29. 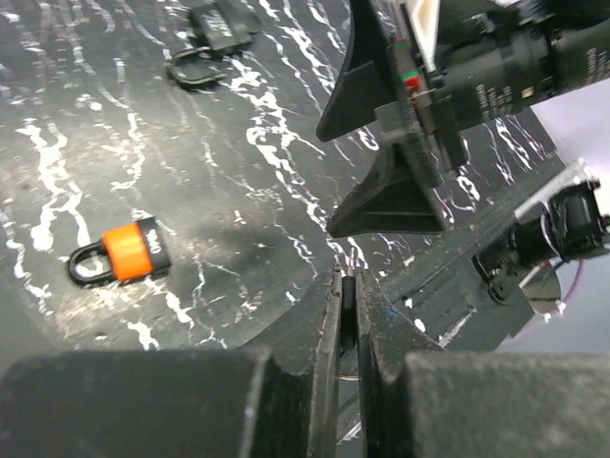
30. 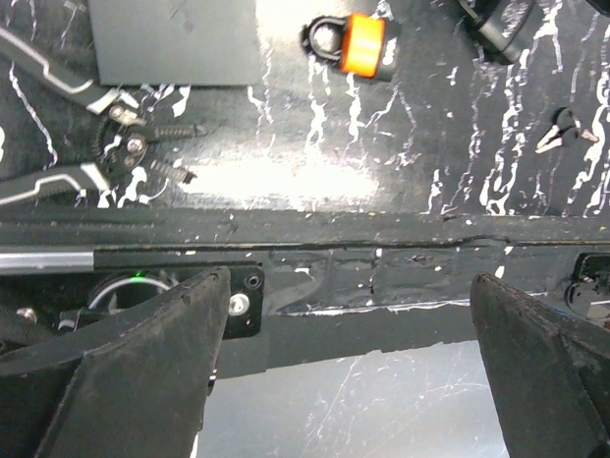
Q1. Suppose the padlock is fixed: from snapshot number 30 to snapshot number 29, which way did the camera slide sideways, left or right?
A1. right

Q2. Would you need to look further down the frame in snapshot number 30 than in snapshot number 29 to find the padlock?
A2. no

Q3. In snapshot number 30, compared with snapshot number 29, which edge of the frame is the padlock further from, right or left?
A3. left

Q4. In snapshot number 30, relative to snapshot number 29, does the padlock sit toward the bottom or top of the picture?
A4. top

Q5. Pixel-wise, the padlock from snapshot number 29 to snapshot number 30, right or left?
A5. right

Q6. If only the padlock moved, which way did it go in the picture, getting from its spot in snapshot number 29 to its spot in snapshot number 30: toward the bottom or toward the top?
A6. toward the top

